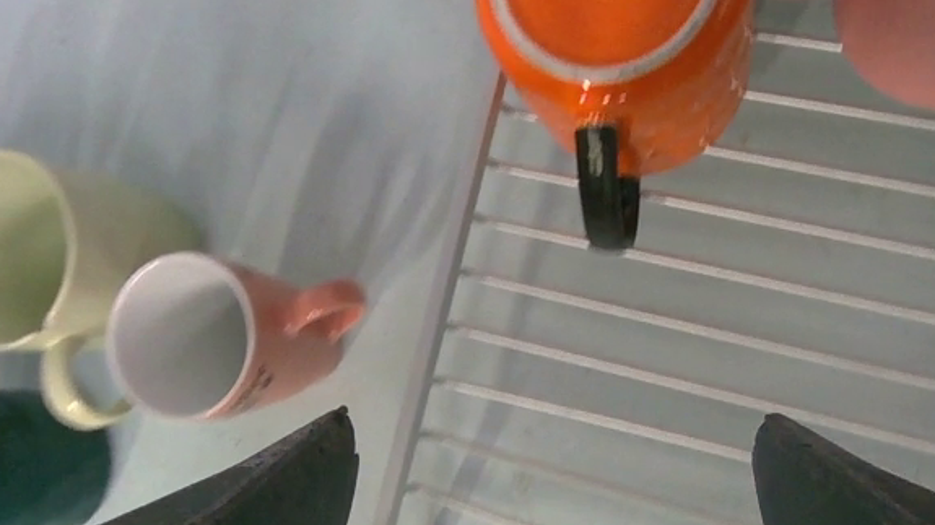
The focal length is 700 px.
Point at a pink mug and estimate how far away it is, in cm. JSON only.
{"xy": [221, 338], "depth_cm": 33.6}
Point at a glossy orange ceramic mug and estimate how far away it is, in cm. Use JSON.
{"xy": [618, 31], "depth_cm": 19.8}
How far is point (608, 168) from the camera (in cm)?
22.1
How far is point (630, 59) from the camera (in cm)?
19.8
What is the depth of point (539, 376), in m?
0.34
